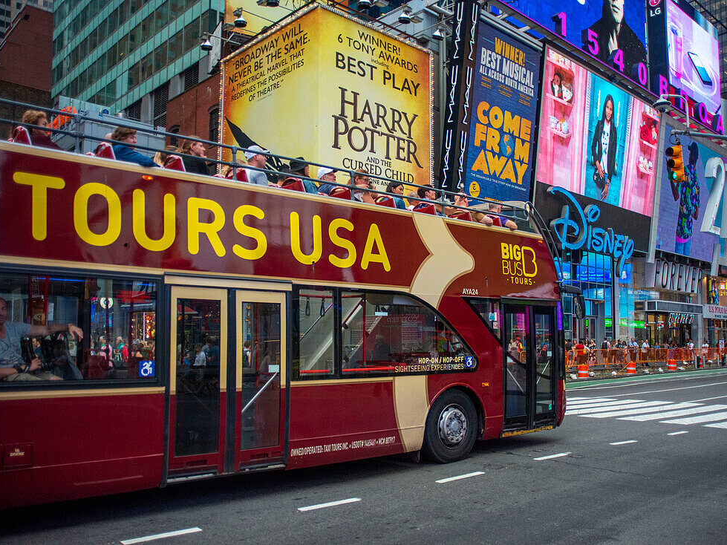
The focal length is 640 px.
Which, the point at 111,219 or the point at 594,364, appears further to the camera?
the point at 594,364

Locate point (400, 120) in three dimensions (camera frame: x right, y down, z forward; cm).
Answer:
(142, -578, 2418)

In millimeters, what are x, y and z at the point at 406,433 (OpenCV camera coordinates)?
(567, 2113, 8348)

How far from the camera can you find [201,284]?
661 cm

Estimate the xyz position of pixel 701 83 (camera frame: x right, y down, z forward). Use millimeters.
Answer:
(25758, -14405, 47866)

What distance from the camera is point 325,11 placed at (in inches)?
866

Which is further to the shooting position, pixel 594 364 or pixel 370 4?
pixel 594 364

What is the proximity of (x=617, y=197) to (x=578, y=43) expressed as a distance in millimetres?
8835

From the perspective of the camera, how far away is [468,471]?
842 centimetres

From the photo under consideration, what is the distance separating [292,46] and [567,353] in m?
16.8

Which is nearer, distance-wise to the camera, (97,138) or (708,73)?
(97,138)

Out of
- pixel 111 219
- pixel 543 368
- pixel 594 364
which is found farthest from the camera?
pixel 594 364

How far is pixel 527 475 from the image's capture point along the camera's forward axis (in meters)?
8.18

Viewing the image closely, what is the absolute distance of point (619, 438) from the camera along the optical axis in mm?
11015

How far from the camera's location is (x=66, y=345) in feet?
18.9

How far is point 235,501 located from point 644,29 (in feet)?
139

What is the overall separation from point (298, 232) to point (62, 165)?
2595mm

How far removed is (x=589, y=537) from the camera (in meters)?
5.64

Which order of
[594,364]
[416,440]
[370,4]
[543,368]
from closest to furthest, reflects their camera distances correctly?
[416,440], [543,368], [370,4], [594,364]

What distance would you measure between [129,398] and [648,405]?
14227mm

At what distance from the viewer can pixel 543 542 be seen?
552 centimetres

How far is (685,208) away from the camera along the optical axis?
140 feet

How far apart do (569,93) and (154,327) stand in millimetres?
29321
